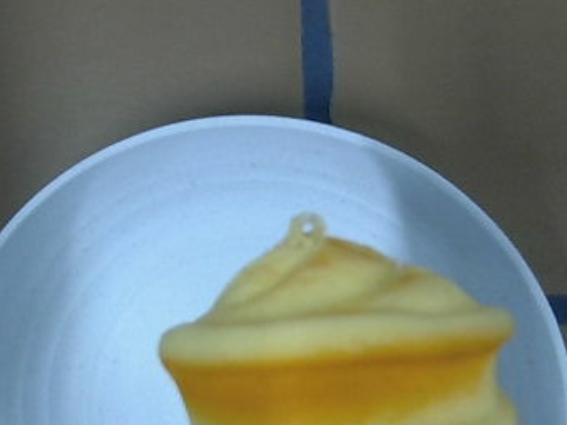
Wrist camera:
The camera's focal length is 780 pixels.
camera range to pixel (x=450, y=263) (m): 0.240
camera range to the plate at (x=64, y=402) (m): 0.253
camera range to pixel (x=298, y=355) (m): 0.113
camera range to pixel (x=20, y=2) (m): 0.252
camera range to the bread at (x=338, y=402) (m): 0.113
